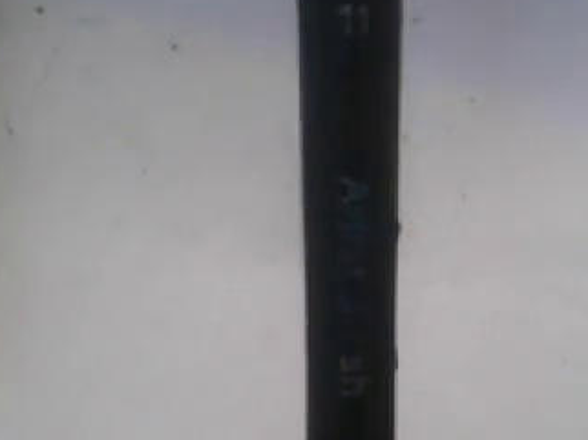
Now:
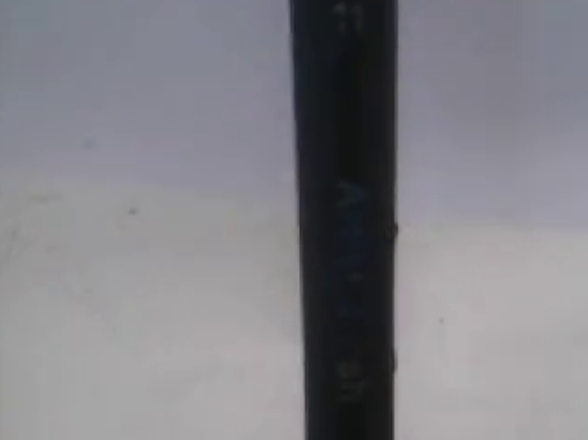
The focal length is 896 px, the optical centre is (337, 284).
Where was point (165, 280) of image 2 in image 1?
[197, 118]
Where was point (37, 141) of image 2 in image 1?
out of view
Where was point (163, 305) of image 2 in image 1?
[191, 144]
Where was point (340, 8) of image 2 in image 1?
moved
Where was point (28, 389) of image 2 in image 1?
[48, 211]
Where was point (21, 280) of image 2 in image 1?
[55, 98]
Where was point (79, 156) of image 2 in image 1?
out of view
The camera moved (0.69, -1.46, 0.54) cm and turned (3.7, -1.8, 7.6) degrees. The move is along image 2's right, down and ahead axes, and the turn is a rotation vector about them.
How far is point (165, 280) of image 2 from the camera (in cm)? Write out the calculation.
Same point in image 1: (197, 118)
Lens distortion: small
With the camera's turn undone = (197, 118) rotated by (-3.7, 1.8, -7.6) degrees = (210, 195)
Disparity in y = 195 - 280 = -85 px
Pixels from centre = 195 - 284 = -89 px
Depth = (focal length * move down - pixels from centre * move ahead) / disparity = (896 * (-1.46) - (-89) * 0.54) / (-85) = (-1308.16 - (-48.06)) / (-85) = -1260.1 / (-85) = 14.8 cm
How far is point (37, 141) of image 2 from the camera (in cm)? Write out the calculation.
Same point in image 1: out of view, so can't triangulate
Depth by eye ≈ 14.1 cm
